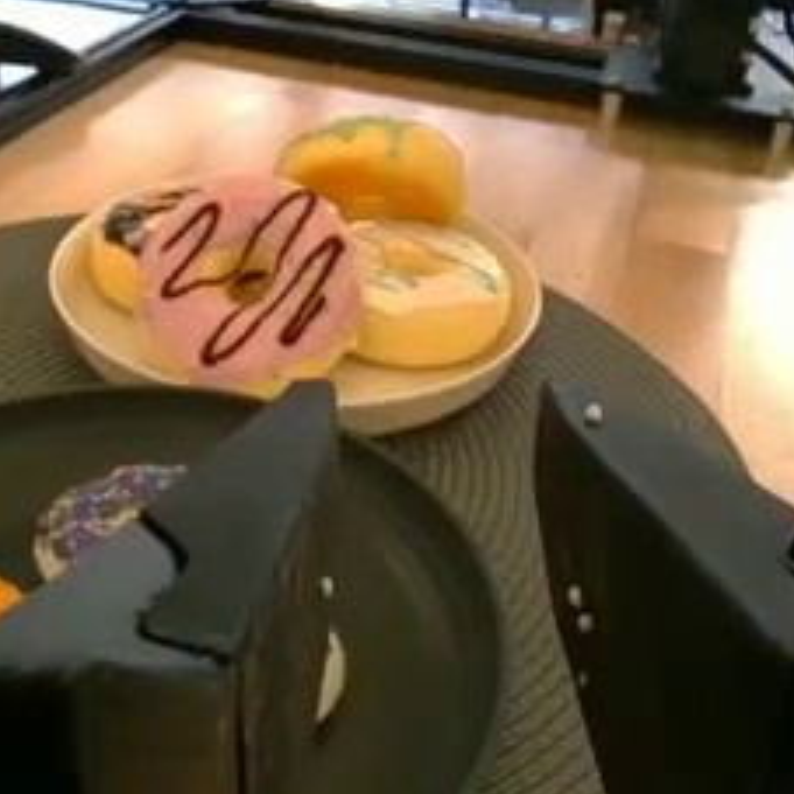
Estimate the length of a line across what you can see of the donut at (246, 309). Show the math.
Real size ≈ 7.5 cm
Edges: (145, 286), (358, 286)
Size in the image = 358 − 145 = 213 px
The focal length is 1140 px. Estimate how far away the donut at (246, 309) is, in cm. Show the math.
Distance from the camera = focal length × real size ÷ size in the image = 1140 × 7.5 ÷ 213 = 40.1 cm
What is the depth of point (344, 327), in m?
0.393
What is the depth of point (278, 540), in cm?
7.2
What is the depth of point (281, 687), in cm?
7.0
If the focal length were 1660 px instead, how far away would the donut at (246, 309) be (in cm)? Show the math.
Distance from the camera = focal length × real size ÷ size in the image = 1660 × 7.5 ÷ 213 = 58.5 cm
